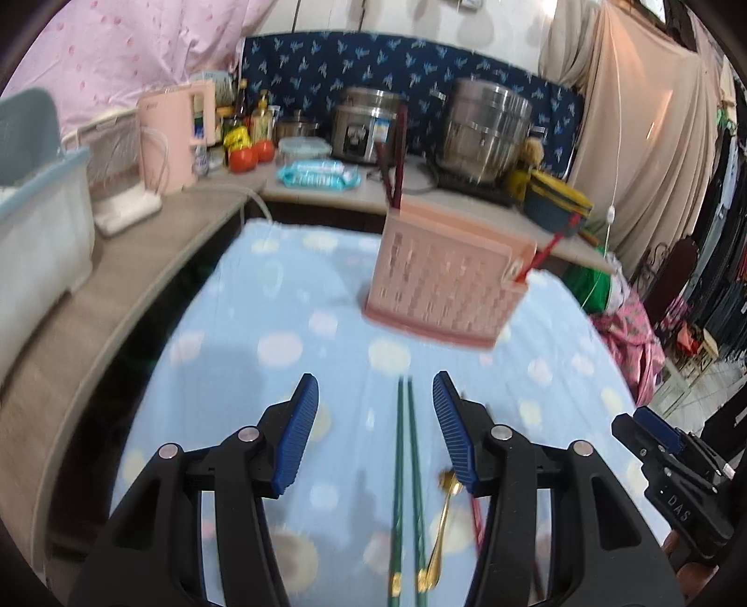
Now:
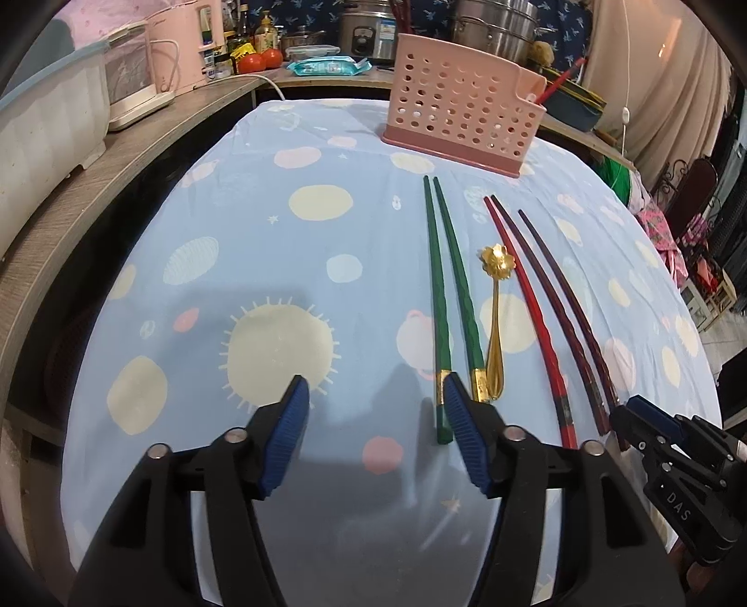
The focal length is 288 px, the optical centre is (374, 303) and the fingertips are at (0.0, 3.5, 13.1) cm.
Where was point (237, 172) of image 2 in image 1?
[223, 361]
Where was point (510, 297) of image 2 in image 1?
[458, 509]
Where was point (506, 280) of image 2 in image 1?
[457, 495]
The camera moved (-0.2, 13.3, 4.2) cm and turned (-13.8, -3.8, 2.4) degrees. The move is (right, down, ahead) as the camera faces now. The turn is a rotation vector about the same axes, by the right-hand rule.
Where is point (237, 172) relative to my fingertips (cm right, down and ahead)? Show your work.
In image 1: (223, 361)
Lens distortion: too large to triangulate
Depth ≈ 24.7 cm
Right of the camera ≈ -13.9 cm
Down from the camera ≈ -13.3 cm
From the fingertips = (right, down, depth) − fingertips = (-13.9, -13.3, 24.7) − (0.0, 3.5, 13.1) = (-13.9, -16.8, 11.6) cm
Would the fingertips close on that exact spot? no
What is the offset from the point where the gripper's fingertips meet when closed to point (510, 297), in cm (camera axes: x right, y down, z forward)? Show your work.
In image 1: (458, 509)
Lens distortion: too large to triangulate
Depth ≈ 19.0 cm
Right of the camera ≈ 9.8 cm
Down from the camera ≈ -0.4 cm
From the fingertips = (right, down, depth) − fingertips = (9.8, -0.4, 19.0) − (0.0, 3.5, 13.1) = (9.8, -3.9, 5.9) cm
Would the fingertips close on that exact spot? no
